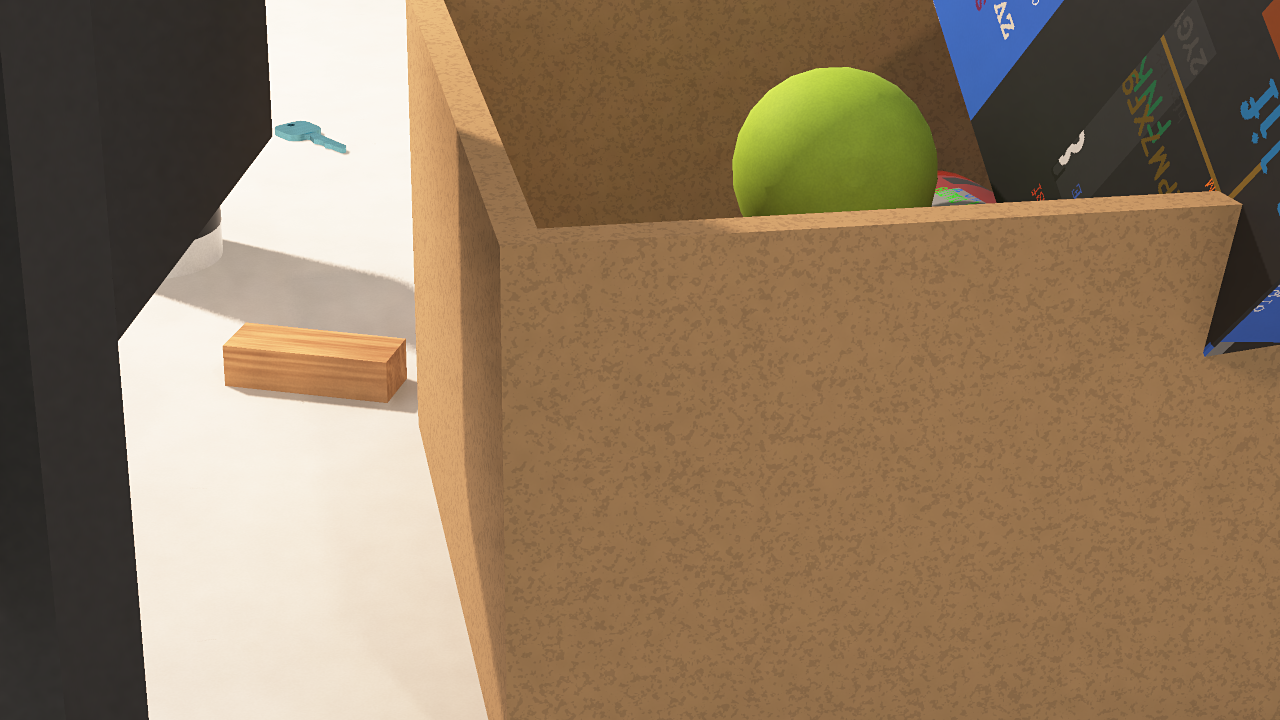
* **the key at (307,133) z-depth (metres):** 1.253
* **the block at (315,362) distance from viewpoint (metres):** 0.961
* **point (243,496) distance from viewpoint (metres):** 0.886
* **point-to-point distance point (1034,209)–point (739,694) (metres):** 0.161
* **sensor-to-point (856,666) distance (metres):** 0.711
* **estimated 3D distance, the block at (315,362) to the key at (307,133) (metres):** 0.316
